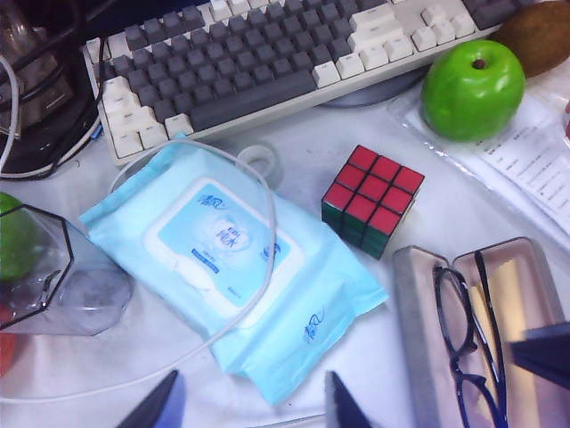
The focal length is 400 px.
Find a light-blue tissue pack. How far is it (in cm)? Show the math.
Position in the image: (223, 267)
Edge pixels: (143, 166), (328, 350)
Size in the image = √((328 − 143)² + (350 − 166)²) = 261 px
Physical size ≈ 21.4 cm
Depth = focal length × physical size / size in the image = 400 × 21.4 / 261 = 32.8 cm
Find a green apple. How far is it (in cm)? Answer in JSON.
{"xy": [472, 90], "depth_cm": 31.2}
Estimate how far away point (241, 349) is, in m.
0.280
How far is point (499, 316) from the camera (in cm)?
28.2
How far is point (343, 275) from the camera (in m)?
0.294
